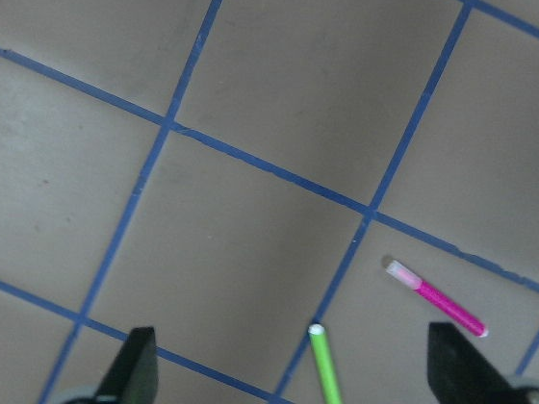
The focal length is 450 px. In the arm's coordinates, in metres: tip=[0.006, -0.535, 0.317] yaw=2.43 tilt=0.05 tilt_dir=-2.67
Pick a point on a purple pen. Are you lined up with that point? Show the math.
Purple pen: at (415, 283)
Where the gripper would land: (264, 209)
Offset right in the picture ≈ 0.161 m
Offset up in the picture ≈ -0.083 m
Picture right, in the arm's axes = (cos(yaw), sin(yaw)) = (cos(2.43), sin(2.43)) = (-0.757, 0.653)
Picture up, in the arm's axes = (-sin(yaw), cos(yaw)) = (-0.653, -0.757)
Move = offset right × picture right + offset up × picture up = 0.161 × (-0.757, 0.653) + (-0.083) × (-0.653, -0.757) = (-0.068, 0.168) m
New position = tip + move = (0.006, -0.535) + (-0.068, 0.168) = (-0.062, -0.367) m
Length of the move = √((-0.068)² + 0.168²) = 0.181 m
Lined up (within 0.02 m)? 0.181 ≥ 0.02, so no
